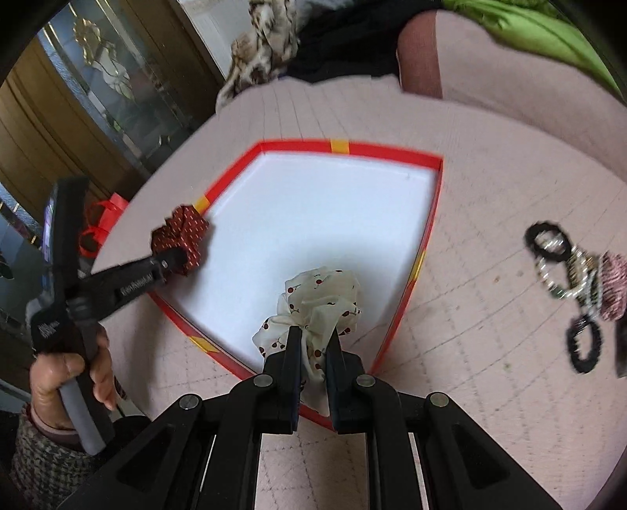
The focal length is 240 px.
Give the 3D distance separating pixel (254, 211) and the cream scrunchie located at (319, 292). Answer in a sentence.
Answer:
It's about 0.184 m.
Say whether pixel (421, 252) sits closer to the lens than the cream scrunchie located at (319, 292) does.
Answer:
no
distance from camera to pixel (451, 392)? Answer in a sentence.
Answer:
It's 0.132 m away.
Is it pixel (441, 248) or pixel (254, 211) that's closer to the camera? Answer in a sentence.
Answer:
Pixel (441, 248) is nearer.
Estimate how far pixel (257, 234) lies from pixel (451, 392) in the physical scene. Tell me briefly.
Answer:
Looks like 0.229 m.
Straight-line distance, pixel (421, 252) to pixel (441, 248)? Tell me briefly.
Answer:
Around 0.041 m, point to point.
Which of the two, pixel (183, 278) or pixel (314, 335), is further from the camera? Answer in a sentence.
Answer:
It would be pixel (183, 278).
